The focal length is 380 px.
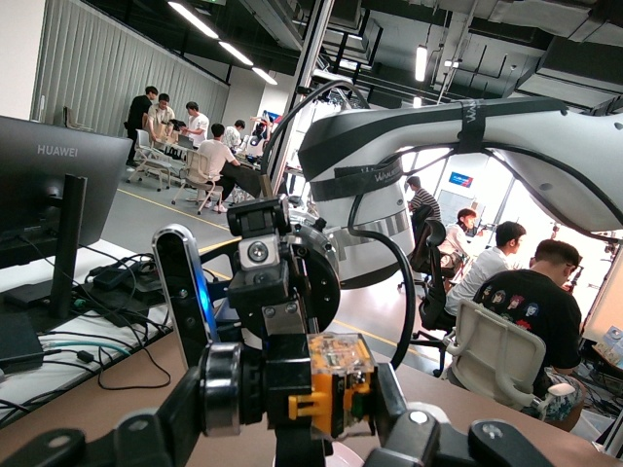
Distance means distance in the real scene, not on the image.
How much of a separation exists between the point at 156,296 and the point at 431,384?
0.836 meters

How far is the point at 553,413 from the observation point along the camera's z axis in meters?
1.650

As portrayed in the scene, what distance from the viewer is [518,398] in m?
1.604

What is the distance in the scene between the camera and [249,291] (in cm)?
16.7

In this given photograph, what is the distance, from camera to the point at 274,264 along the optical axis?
0.578 feet

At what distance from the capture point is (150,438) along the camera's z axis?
105 millimetres

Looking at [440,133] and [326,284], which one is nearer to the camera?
[326,284]

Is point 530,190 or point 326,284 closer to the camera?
point 326,284

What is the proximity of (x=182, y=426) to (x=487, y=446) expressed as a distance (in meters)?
0.094

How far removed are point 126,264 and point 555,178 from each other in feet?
3.506

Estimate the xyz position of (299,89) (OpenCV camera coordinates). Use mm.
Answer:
(-44, -425, 1081)

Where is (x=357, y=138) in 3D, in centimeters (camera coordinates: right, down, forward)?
(4.1, -9.4, 35.8)

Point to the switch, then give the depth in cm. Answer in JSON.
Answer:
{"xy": [336, 384], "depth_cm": 13.7}

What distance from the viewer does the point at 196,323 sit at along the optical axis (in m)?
0.187

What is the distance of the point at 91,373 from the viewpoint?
72.7cm

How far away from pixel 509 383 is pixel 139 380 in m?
1.533

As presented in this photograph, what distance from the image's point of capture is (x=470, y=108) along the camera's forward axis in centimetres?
35.6

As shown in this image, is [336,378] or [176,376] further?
[176,376]
